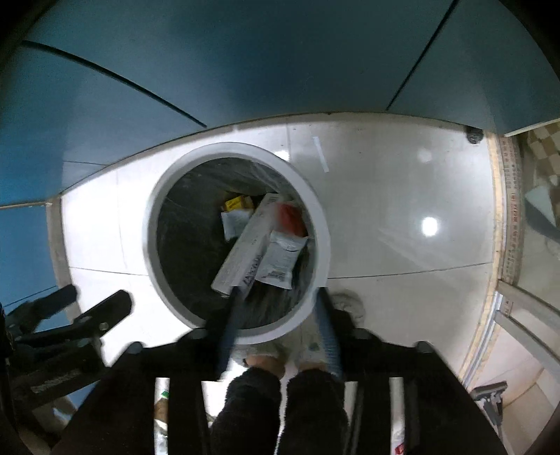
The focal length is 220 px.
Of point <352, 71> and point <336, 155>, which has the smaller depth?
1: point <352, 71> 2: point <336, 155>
1
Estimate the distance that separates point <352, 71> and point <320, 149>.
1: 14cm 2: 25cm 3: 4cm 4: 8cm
2
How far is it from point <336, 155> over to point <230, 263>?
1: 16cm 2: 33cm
2
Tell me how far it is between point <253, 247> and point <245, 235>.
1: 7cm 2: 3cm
2
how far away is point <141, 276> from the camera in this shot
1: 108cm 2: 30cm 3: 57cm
3
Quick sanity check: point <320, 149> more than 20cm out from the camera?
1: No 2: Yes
2
